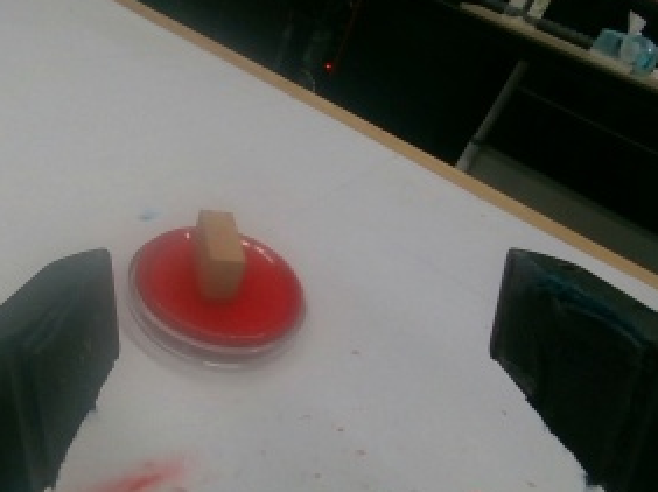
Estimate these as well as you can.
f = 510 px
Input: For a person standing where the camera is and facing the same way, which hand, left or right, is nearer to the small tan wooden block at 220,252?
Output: left
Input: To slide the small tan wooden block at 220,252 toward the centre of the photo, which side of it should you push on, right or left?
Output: left
